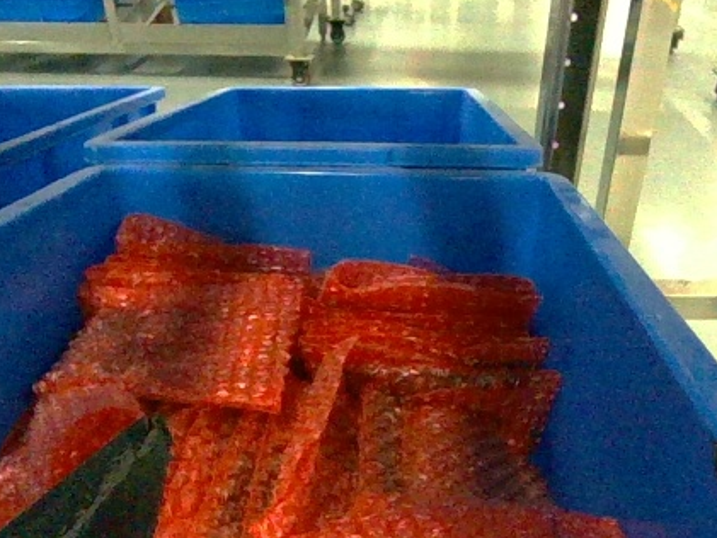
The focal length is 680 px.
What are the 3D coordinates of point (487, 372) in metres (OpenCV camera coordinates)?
(0.077, 0.062, 0.404)

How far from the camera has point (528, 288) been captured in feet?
1.399

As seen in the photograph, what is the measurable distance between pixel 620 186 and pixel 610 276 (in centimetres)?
50.6

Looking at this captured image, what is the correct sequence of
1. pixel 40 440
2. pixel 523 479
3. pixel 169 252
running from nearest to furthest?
pixel 40 440 < pixel 523 479 < pixel 169 252

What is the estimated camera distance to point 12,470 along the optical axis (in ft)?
0.940

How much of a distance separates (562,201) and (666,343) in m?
0.194

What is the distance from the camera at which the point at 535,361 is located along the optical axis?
1.348ft

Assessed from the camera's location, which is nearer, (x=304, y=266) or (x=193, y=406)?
(x=193, y=406)

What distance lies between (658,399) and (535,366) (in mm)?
168

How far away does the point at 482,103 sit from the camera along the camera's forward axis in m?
0.790

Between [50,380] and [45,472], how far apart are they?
0.097 metres

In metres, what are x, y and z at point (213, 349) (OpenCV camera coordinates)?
(-0.082, 0.046, 0.385)

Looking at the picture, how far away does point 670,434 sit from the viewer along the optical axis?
9.10 inches

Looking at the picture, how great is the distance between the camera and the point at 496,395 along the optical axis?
39.7 cm

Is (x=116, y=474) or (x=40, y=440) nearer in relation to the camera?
(x=116, y=474)

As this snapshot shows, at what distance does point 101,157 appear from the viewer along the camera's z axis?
20.52 inches

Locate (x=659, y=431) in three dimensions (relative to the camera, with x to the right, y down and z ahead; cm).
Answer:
(10.7, 5.8, 23.9)

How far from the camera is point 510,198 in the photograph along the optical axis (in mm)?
495

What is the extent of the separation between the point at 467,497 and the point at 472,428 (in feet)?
0.200

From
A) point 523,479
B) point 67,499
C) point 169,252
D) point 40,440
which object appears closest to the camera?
point 67,499

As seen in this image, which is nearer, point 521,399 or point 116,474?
point 116,474

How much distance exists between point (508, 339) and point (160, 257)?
23.9 cm

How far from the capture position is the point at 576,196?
438mm
